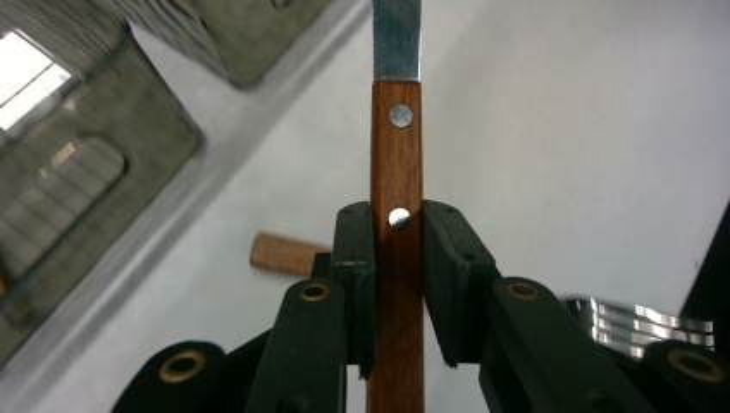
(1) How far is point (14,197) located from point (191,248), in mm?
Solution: Roughly 71 millimetres
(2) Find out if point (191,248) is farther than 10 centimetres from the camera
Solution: Yes
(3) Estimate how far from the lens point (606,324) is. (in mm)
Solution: Roughly 173 millimetres
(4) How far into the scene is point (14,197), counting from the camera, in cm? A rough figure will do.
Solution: Roughly 12 centimetres
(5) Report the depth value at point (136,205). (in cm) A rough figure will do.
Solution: Roughly 18 centimetres
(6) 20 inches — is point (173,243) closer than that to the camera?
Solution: Yes
